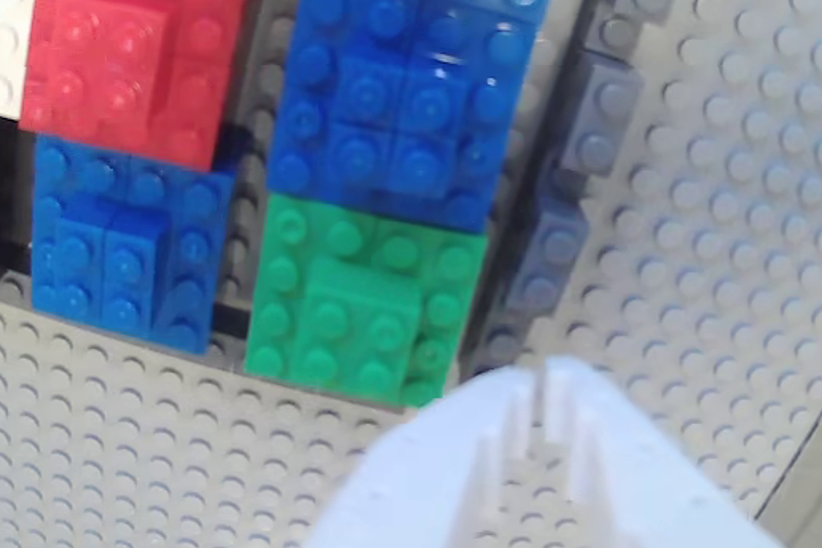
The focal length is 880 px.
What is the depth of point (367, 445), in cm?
16.7
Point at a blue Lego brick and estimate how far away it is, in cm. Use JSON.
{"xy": [128, 230], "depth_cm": 11.6}
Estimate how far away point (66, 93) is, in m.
0.100
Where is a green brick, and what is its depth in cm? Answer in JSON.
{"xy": [362, 293], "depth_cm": 12.0}
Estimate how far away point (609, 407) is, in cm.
10.1
